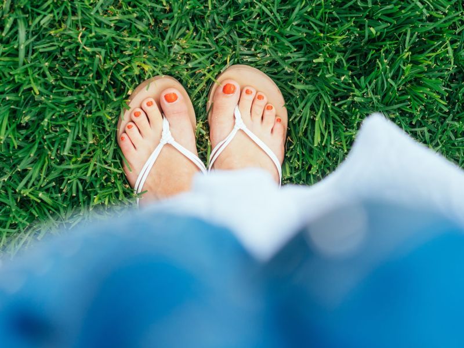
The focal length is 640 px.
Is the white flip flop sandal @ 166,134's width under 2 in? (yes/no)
no
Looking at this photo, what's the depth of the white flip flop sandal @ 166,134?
roughly 30.8 in
